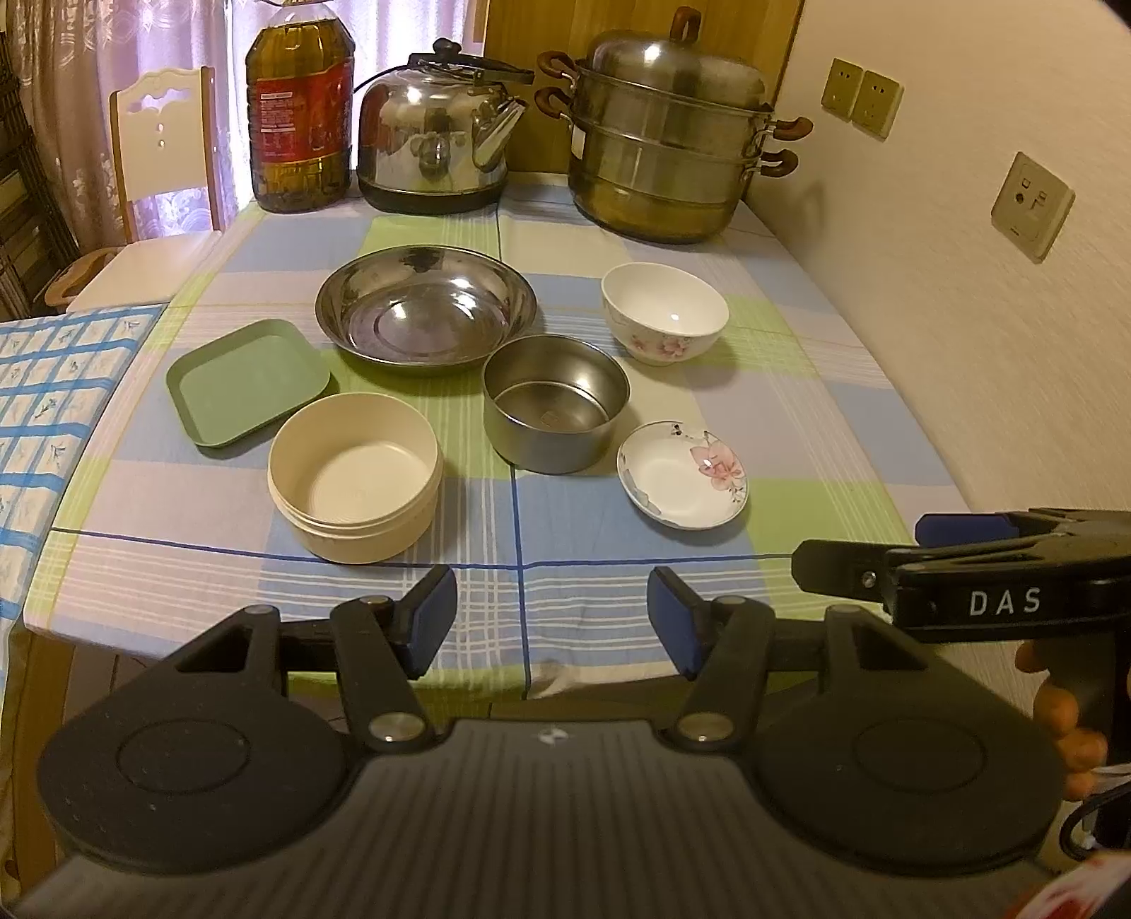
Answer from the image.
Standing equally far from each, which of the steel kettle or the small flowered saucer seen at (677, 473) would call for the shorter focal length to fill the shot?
the steel kettle

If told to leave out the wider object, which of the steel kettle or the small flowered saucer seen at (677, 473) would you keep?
the small flowered saucer

